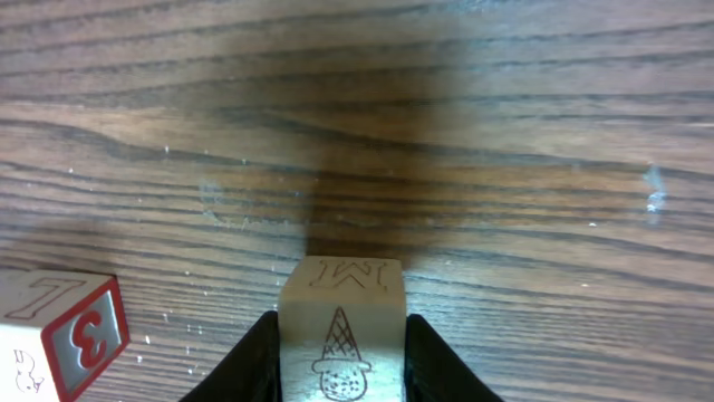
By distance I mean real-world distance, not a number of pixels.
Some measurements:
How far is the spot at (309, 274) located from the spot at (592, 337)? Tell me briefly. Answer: About 9.1 cm, straight-line.
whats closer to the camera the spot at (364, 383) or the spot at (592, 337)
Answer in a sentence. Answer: The nearer one is the spot at (364, 383).
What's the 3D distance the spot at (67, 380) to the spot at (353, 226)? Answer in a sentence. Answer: They're about 9.8 cm apart.
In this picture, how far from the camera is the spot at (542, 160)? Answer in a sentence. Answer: The depth is 9.7 cm.
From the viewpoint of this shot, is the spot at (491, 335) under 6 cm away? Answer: no
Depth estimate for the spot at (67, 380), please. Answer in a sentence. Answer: The camera is 10.8 cm from the spot at (67, 380).
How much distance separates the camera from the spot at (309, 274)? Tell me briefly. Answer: Depth: 9.9 cm.
